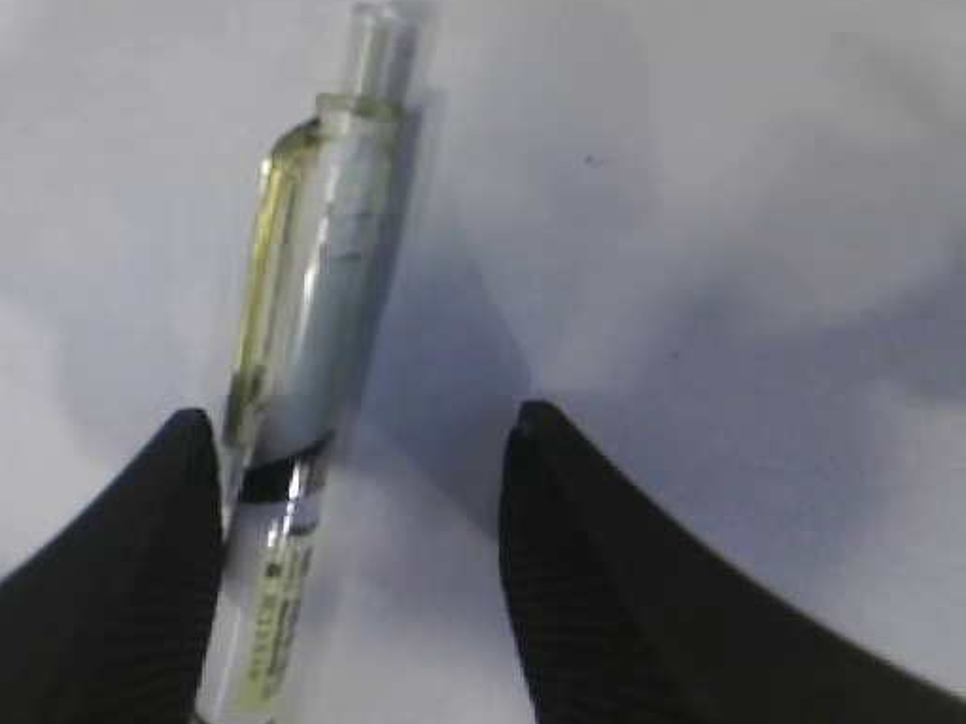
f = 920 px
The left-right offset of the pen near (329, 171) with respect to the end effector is three millimetres left.
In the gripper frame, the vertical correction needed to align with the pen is thirty-three millimetres up.
